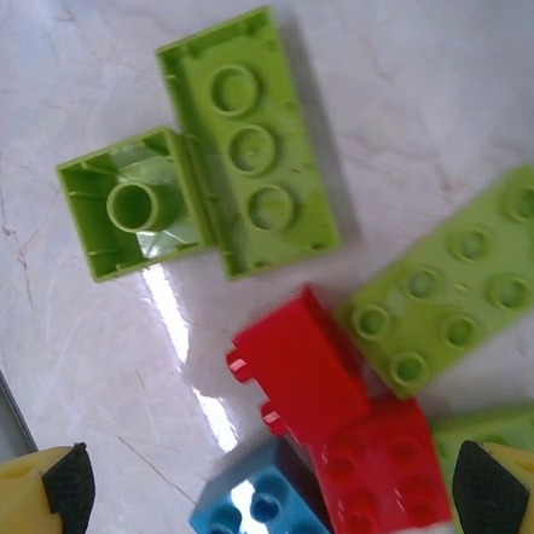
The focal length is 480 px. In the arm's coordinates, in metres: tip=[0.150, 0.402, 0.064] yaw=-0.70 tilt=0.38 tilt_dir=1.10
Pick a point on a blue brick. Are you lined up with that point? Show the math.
Blue brick: at (259, 516)
Where the gripper would land: (280, 429)
Error right in the picture ≈ -0.006 m
Error up in the picture ≈ -0.029 m
Picture right, in the arm's axes = (cos(yaw), sin(yaw)) = (cos(-0.70), sin(-0.70)) = (0.765, -0.644)
Picture up, in the arm's axes = (-sin(yaw), cos(yaw)) = (0.644, 0.765)
Move = error right * picture right + error up * picture up = -0.006 * (0.765, -0.644) + (-0.029) * (0.644, 0.765) = (-0.023, -0.018) m
Target = tip + move = (0.150, 0.402) + (-0.023, -0.018) = (0.127, 0.384) m
Length of the move = sqrt((-0.023)^2 + (-0.018)^2) = 0.029 m
Lined up (within 0.02 m)? 0.029 >= 0.02, so no
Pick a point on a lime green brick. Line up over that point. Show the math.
Lime green brick: at (510, 248)
Where the gripper would land: (280, 429)
Error right in the picture ≈ 0.058 m
Error up in the picture ≈ 0.043 m
Picture right, in the arm's axes = (cos(yaw), sin(yaw)) = (cos(-0.70), sin(-0.70)) = (0.765, -0.644)
Picture up, in the arm's axes = (-sin(yaw), cos(yaw)) = (0.644, 0.765)
Move = error right * picture right + error up * picture up = 0.058 * (0.765, -0.644) + 0.043 * (0.644, 0.765) = (0.072, -0.004) m
Target = tip + move = (0.150, 0.402) + (0.072, -0.004) = (0.222, 0.398) m
Length of the move = sqrt(0.072^2 + (-0.004)^2) = 0.072 m
Already lined up (within 0.02 m)? 0.072 >= 0.02, so no
